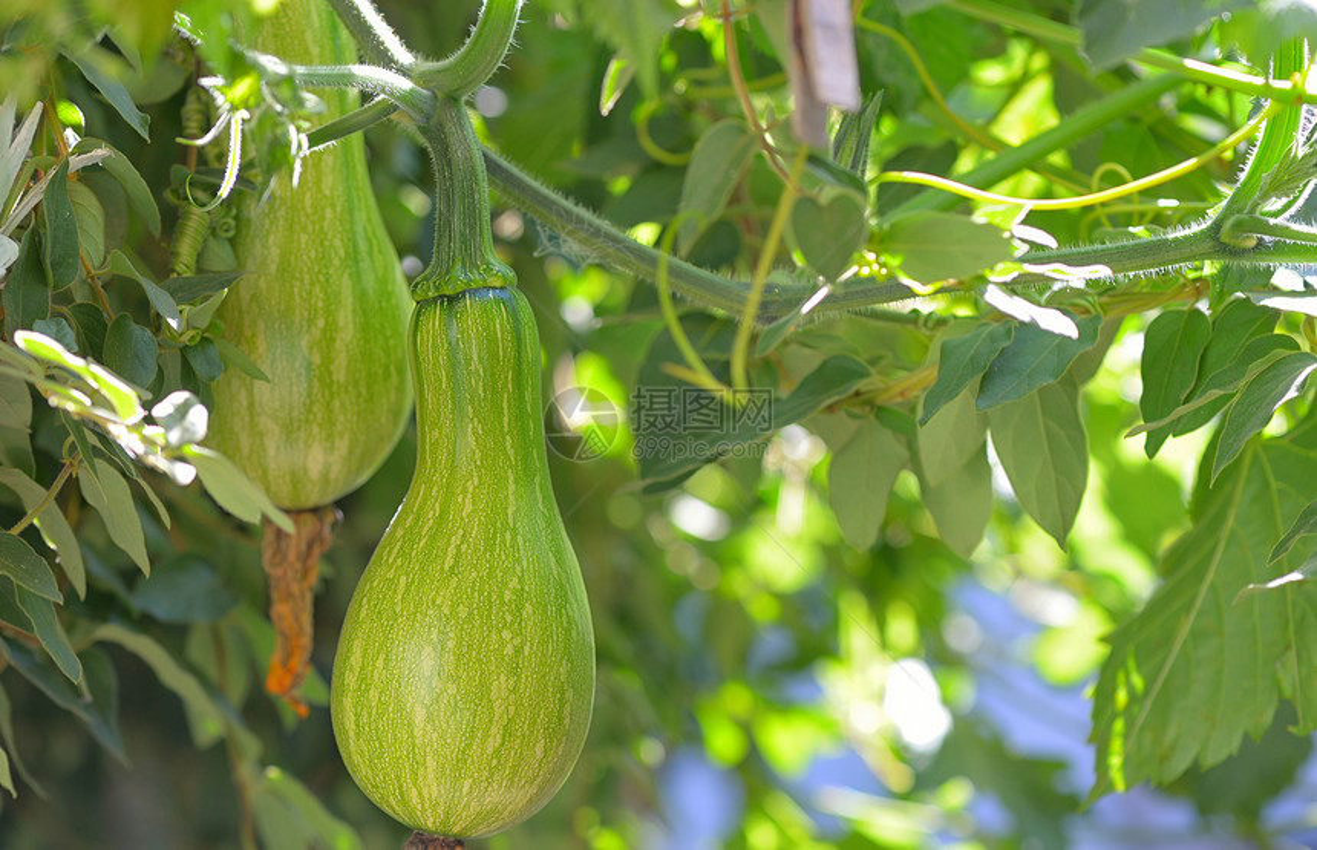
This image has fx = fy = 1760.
The distance from the camera to the gourd stem near column 458, row 210 comes out to 0.643 metres.
In this photo, of pixel column 452, row 130 and pixel column 1207, row 728, the more distant one is pixel column 1207, row 728.
The depth at the striped green gourd near column 469, row 595 is 0.632 metres.
The striped green gourd near column 469, row 595 lies at a distance from the gourd stem near column 458, row 210 of about 0.140 metres.
A straight line from pixel column 1314, row 429 to pixel column 495, row 590 would be 0.361 metres long.
Measured from the camera, pixel column 1314, row 429 is 0.748 metres away.
The estimated depth of pixel column 495, row 590 from the camera is 0.633 metres.
